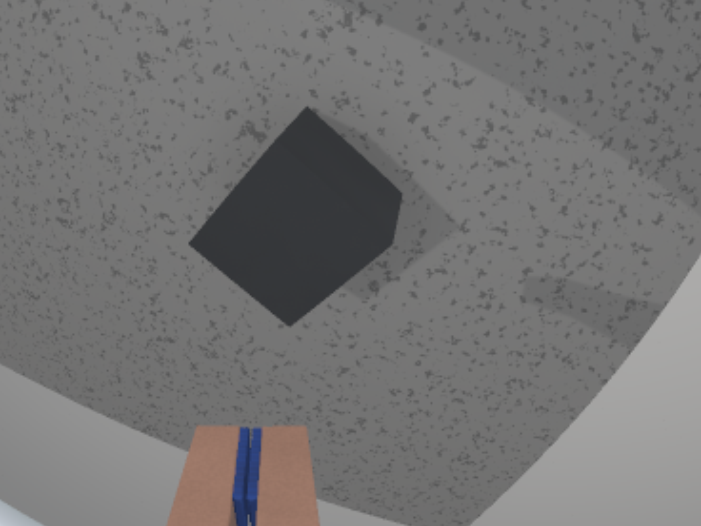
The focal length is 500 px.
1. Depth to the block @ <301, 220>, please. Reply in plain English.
From the lens, the block @ <301, 220> is about 19.1 centimeters away.
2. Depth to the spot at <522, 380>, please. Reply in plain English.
From the lens, the spot at <522, 380> is about 27.6 centimeters away.
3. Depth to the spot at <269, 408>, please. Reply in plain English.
From the lens, the spot at <269, 408> is about 33.0 centimeters away.
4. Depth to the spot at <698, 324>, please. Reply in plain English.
From the lens, the spot at <698, 324> is about 127.5 centimeters away.
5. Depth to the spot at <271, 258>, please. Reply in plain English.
From the lens, the spot at <271, 258> is about 20.3 centimeters away.
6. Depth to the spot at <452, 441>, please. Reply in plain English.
From the lens, the spot at <452, 441> is about 31.5 centimeters away.
